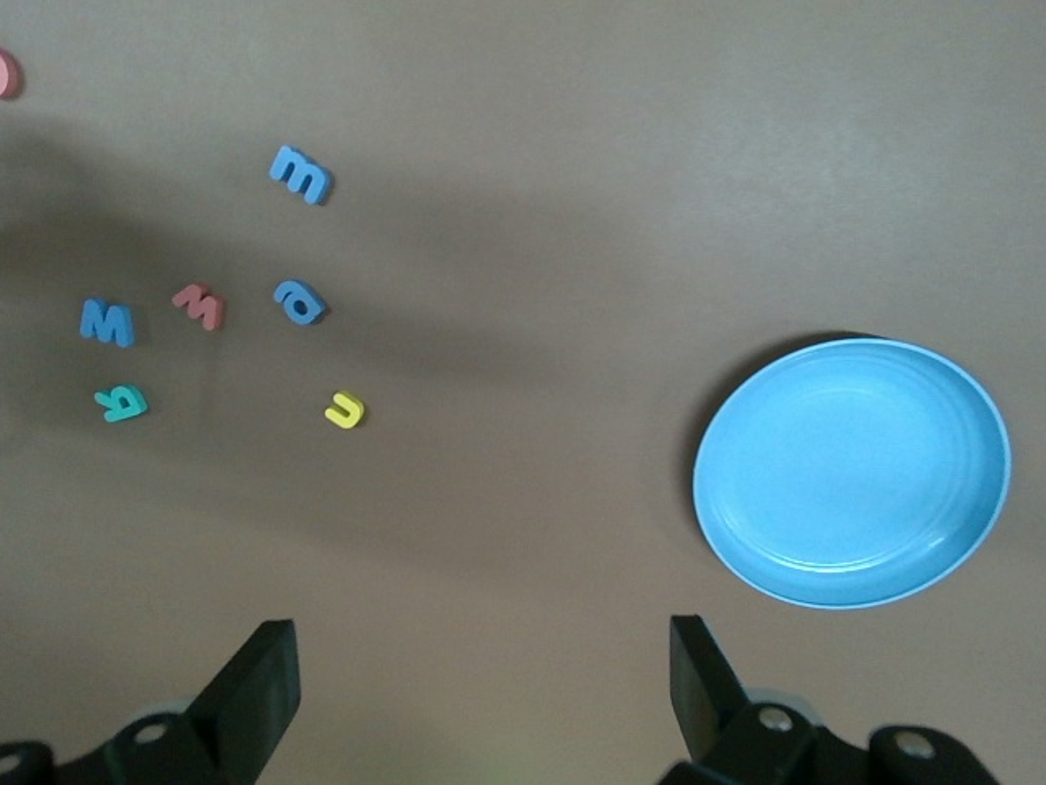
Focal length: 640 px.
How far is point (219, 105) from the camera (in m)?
0.416
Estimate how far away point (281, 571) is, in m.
0.531
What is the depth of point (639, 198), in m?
0.400
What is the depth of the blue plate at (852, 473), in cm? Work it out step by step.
True span ≈ 19.5 cm
Opposite edges: (695, 473), (1009, 473)
Apparent span = 1009 - 695 = 314 px
Distance from the camera = focal length * true span / apparent span = 640 * 19.5 / 314 = 39.7 cm
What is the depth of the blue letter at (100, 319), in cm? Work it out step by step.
True span ≈ 4.0 cm
Opposite edges: (82, 315), (133, 328)
Apparent span = sqrt((133 - 82)^2 + (328 - 315)^2) = 53 px
Distance from the camera = focal length * true span / apparent span = 640 * 4.0 / 53 = 48.3 cm
